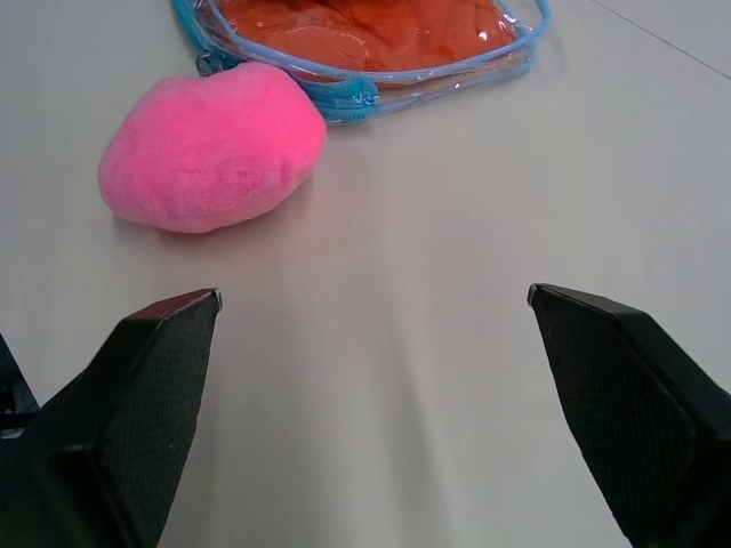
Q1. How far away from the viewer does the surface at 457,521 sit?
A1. around 15.2 cm

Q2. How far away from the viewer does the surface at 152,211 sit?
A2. around 17.2 cm

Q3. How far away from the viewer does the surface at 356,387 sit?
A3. around 17.7 cm

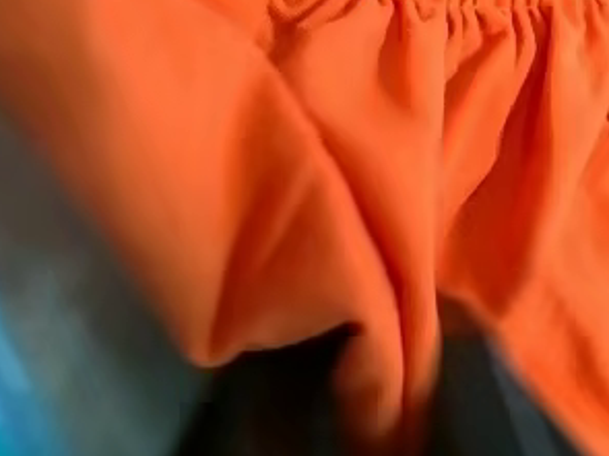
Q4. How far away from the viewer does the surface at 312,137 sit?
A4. around 7.4 cm

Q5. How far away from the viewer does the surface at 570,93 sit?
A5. around 11.8 cm

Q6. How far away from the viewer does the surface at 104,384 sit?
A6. around 7.1 cm

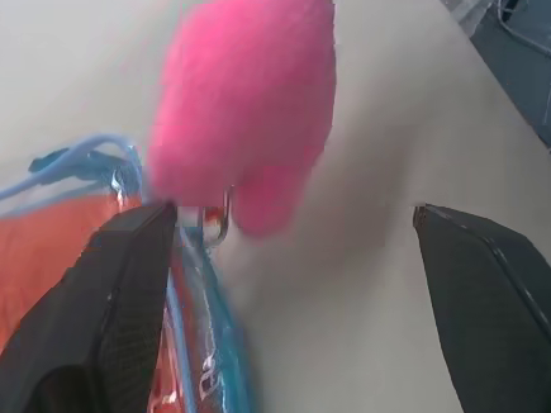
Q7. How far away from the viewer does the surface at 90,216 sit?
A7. around 20.8 cm

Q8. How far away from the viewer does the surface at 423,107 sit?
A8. around 24.0 cm

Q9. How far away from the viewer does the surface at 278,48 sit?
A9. around 11.9 cm

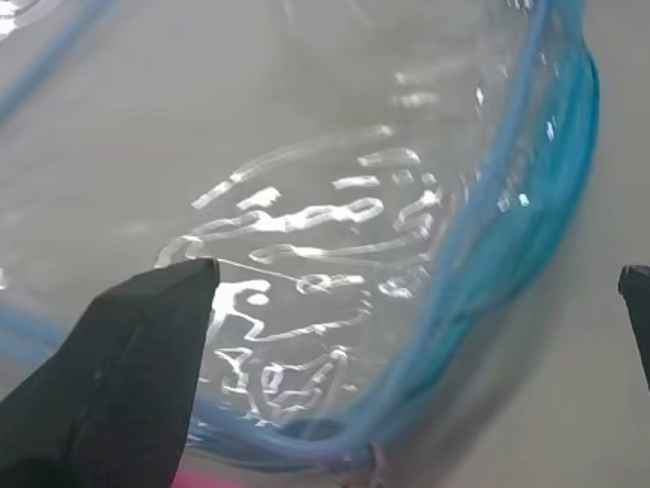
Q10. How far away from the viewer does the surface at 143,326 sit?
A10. around 7.2 cm

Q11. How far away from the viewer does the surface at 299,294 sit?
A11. around 14.8 cm

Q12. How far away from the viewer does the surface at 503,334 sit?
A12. around 14.3 cm

